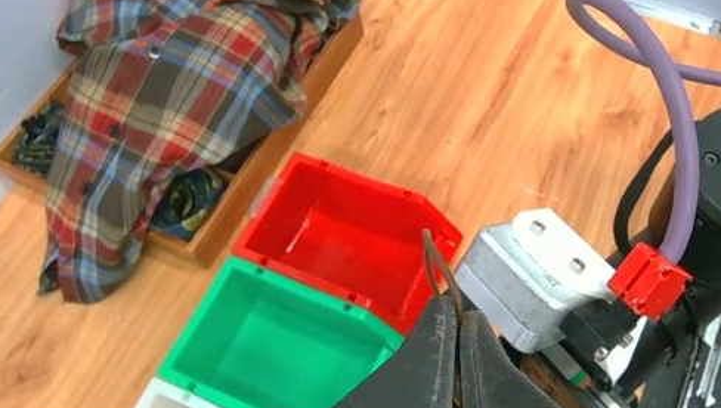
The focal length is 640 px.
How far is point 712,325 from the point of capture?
57.1 cm

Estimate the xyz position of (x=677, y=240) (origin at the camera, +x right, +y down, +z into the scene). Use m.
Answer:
(0.118, 0.013, 0.223)

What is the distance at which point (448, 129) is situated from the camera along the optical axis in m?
0.73

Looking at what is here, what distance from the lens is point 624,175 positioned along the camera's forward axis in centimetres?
66.2

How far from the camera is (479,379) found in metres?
0.09

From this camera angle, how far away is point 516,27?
783mm

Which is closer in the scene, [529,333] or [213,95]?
[529,333]

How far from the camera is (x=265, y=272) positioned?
23.13 inches

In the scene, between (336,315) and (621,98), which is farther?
(621,98)

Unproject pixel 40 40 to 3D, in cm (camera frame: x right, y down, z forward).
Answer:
(-33.5, -17.2, 74.4)

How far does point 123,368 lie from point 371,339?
0.810 feet

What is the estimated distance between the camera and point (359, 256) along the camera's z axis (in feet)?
2.18

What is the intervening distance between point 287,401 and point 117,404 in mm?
163

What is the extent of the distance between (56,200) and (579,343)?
605mm

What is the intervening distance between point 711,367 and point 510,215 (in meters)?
0.25

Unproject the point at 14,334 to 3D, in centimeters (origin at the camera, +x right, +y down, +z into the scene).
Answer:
(-34.1, 13.2, 68.7)

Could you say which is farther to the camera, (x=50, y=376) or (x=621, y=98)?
(x=621, y=98)

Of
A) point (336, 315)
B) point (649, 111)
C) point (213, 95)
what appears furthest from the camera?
point (649, 111)

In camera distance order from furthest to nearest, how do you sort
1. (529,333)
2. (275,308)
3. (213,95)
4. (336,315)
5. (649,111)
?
(649,111) > (275,308) > (213,95) > (336,315) > (529,333)

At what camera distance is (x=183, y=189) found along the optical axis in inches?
27.22

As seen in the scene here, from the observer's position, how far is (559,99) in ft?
2.37

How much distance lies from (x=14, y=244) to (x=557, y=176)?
587 millimetres

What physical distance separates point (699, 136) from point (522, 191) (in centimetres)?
44.2
